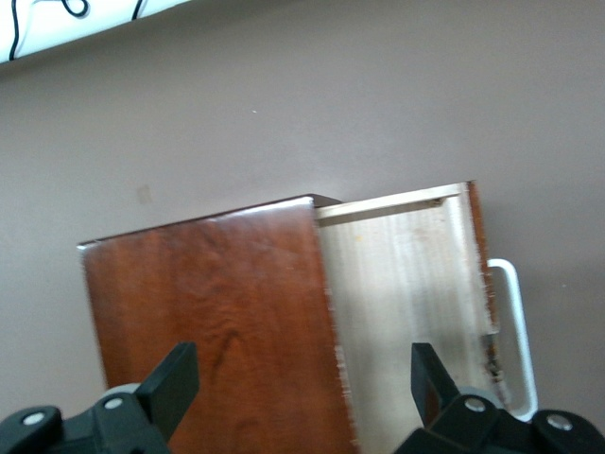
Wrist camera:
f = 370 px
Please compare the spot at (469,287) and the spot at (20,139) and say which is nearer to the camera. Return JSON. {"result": "spot at (469,287)"}
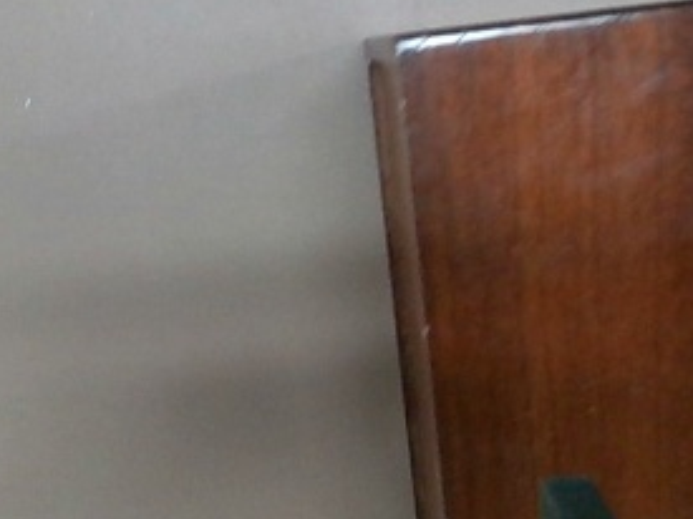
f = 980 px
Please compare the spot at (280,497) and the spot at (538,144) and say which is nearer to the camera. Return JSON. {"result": "spot at (538,144)"}
